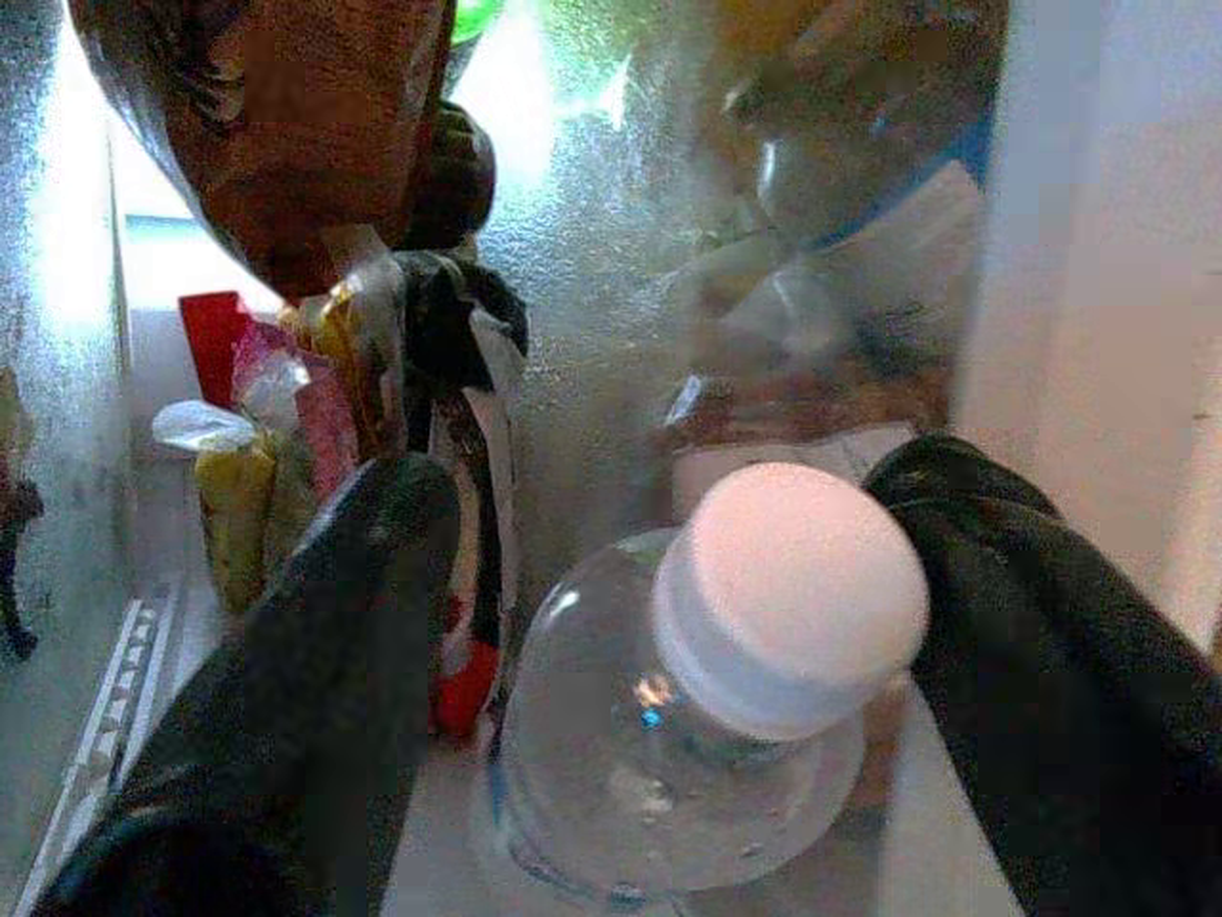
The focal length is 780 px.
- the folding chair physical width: not in the image
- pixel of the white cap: column 793, row 598
